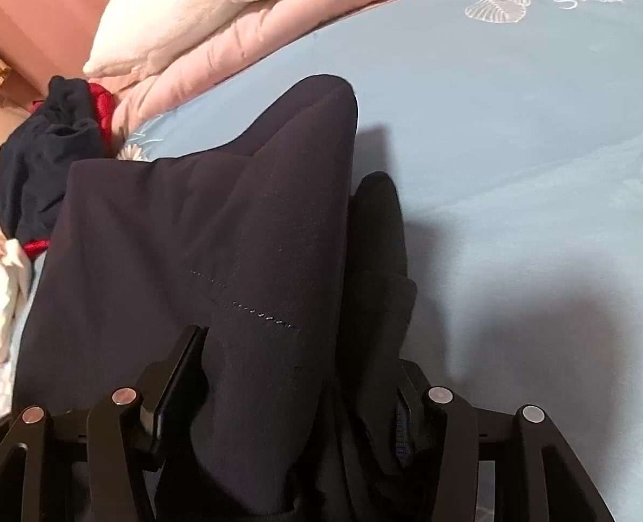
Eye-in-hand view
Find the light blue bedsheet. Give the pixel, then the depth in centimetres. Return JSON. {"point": [532, 157], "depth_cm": 13.5}
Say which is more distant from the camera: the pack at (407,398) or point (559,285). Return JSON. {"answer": null}
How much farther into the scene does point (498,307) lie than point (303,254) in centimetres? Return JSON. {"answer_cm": 2.3}
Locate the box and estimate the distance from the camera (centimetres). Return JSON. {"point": null, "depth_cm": null}
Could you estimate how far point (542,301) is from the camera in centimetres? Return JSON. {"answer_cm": 10.7}
